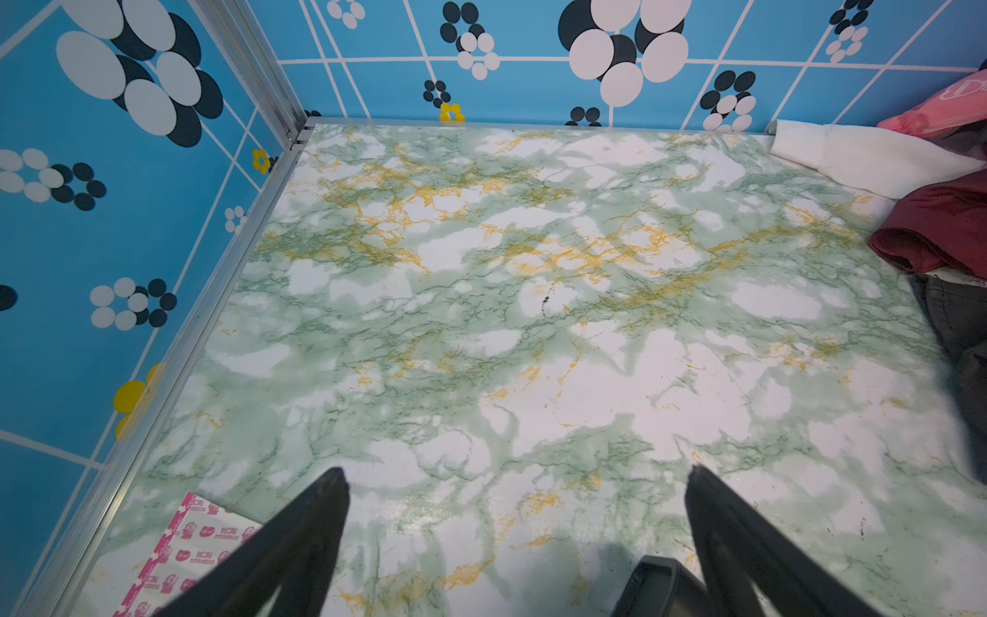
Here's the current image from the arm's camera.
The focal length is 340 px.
Tell me the along-axis distance from the gripper's tips to the pink-printed packet @ (207, 532). Give it in centimetres. Answer in a sentence. Measured along the approach axis, the fingertips are short of the pink-printed packet @ (207, 532) by 9.0 centimetres.
Horizontally speaking, is the pink-printed packet @ (207, 532) right of the tool tip? no
